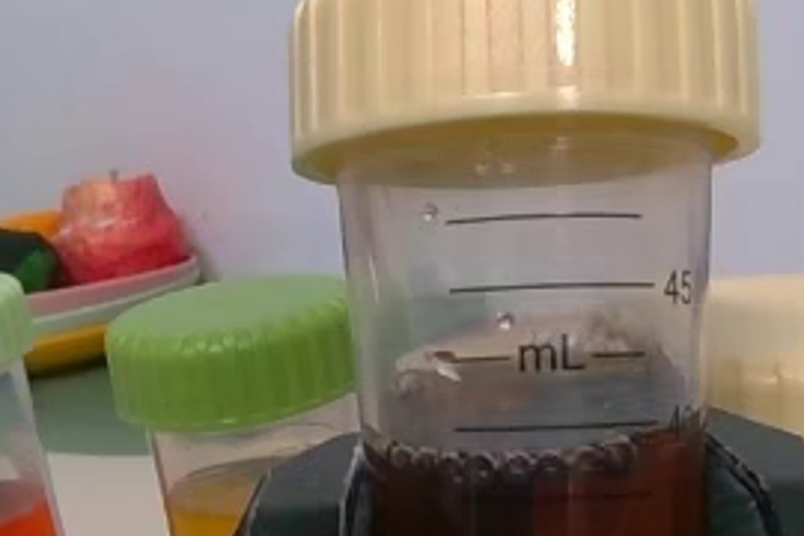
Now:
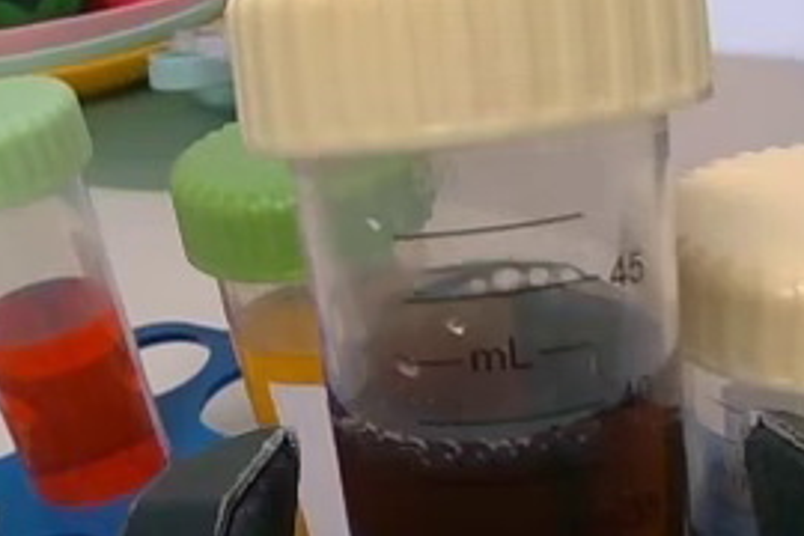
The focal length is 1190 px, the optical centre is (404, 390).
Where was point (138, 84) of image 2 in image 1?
[93, 361]
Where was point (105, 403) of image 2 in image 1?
out of view
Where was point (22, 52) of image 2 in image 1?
out of view
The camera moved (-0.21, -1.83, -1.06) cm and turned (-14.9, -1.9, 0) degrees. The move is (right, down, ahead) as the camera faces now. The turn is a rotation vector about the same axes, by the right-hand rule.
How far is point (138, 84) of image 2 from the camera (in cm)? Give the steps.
Match in image 1: (93, 361)
Lens distortion: small
Corrected for the turn = (93, 361) rotated by (14.9, 1.9, 0) degrees = (123, 44)
Shift in y = 44 - 84 = -40 px
Pixels from centre = 44 - 390 = -346 px
Depth = (focal length * move down - pixels from centre * move ahead) / shift = (1190 * (-1.83) - (-346) * (-1.06)) / (-40) = (-2177.7 - 366.76) / (-40) = -2544.46 / (-40) = 63.6 cm
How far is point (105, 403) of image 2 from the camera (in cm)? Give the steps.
Match in image 1: out of view, so can't triangulate
Estimated depth: about 22.0 cm
